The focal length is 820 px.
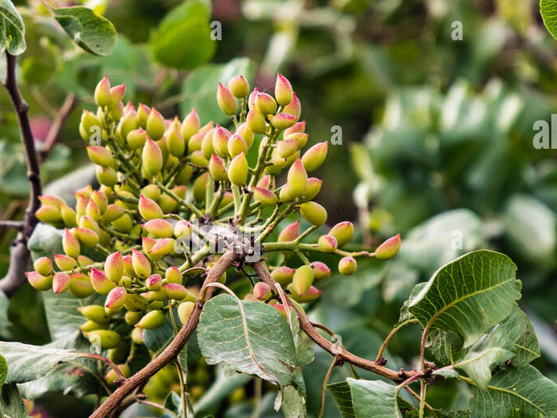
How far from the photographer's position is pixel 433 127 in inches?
72.1

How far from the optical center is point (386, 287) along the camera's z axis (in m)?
1.18

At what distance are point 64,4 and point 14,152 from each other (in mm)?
206

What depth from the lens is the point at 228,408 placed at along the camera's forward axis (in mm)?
1012

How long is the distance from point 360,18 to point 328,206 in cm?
184

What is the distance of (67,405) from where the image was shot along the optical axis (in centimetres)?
234

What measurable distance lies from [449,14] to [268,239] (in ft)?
5.61

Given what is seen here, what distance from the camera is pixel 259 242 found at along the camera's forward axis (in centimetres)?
62

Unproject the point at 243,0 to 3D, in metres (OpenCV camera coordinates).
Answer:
(-0.14, -0.82, 3.34)

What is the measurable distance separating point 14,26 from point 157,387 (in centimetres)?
53

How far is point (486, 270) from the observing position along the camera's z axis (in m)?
0.61

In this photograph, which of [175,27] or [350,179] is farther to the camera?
[350,179]

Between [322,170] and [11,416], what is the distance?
2.55m

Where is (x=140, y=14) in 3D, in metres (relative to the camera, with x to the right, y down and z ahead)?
(-0.55, -0.77, 3.29)

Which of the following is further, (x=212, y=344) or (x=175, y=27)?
(x=175, y=27)

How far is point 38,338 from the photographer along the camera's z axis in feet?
3.20

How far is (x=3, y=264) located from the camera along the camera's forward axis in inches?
40.5

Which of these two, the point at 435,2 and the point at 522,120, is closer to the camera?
the point at 522,120

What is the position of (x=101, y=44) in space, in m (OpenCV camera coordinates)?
(-0.16, -0.15, 0.73)

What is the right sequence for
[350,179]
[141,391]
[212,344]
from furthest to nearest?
[350,179] → [141,391] → [212,344]

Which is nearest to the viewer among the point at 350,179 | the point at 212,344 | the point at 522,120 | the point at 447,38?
the point at 212,344

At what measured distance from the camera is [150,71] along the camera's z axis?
3.86ft

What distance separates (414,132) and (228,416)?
975 millimetres
